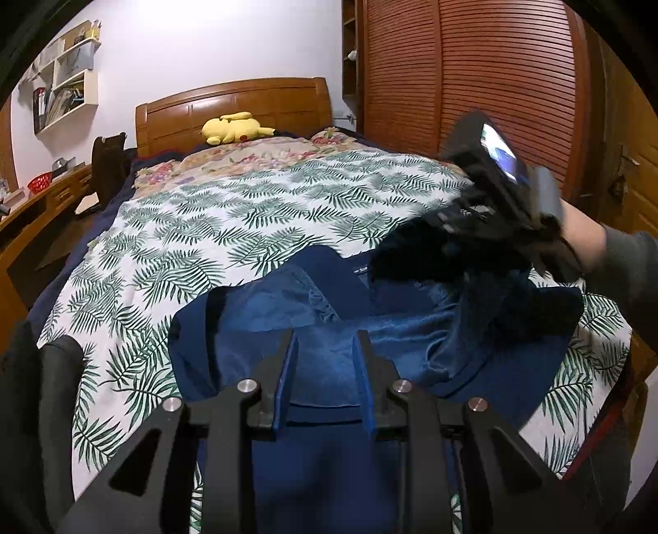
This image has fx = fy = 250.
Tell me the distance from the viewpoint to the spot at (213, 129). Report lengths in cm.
It's 125.8cm away.
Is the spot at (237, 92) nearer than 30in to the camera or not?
No.
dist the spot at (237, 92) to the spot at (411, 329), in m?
Best guess: 1.889m.
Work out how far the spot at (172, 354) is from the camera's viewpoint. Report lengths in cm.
The spot at (172, 354) sits about 22.3cm away.
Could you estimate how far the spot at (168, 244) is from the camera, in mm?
I'd say 470mm.
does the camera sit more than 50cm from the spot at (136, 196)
Yes.
